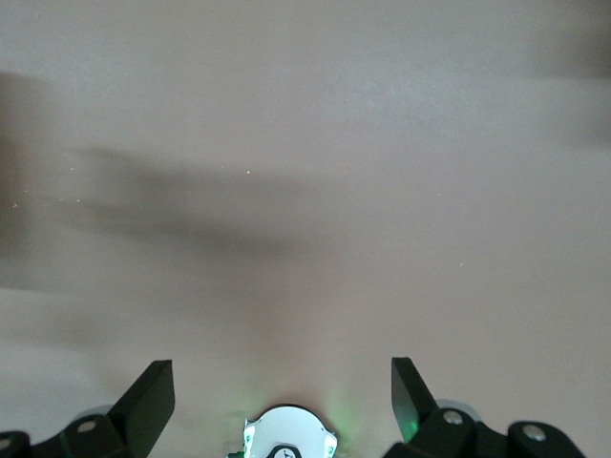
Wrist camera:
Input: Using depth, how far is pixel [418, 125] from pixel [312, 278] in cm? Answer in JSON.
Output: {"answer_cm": 30.7}
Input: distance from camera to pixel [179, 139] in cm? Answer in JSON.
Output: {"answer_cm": 60.6}
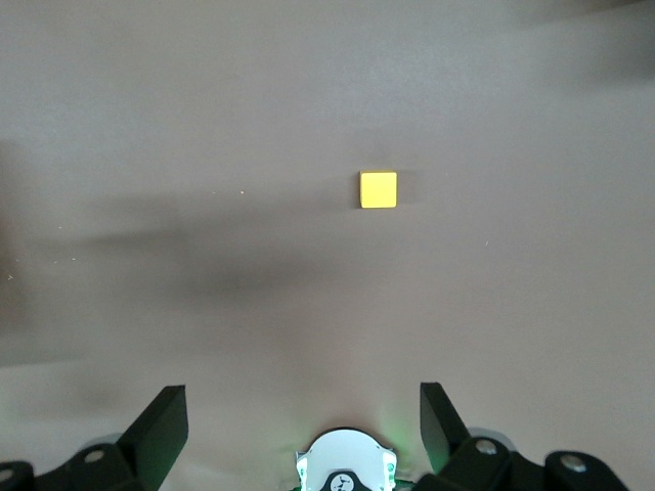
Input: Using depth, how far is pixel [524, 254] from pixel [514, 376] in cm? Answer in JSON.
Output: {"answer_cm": 22.5}
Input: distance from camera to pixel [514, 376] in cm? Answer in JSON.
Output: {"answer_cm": 68.5}
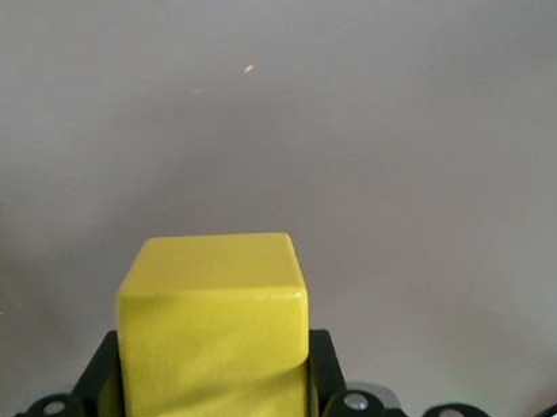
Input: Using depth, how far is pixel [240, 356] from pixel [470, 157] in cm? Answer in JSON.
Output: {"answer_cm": 36.8}
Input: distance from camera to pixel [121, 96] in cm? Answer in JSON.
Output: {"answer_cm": 40.4}
